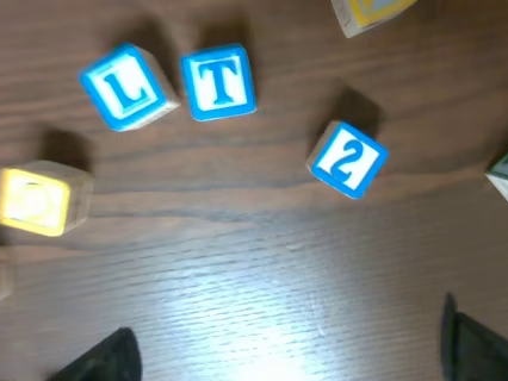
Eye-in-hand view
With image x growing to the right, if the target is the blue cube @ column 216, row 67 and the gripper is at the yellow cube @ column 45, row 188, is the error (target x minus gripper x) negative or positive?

Positive

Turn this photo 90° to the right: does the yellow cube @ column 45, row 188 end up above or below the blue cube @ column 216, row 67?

Above

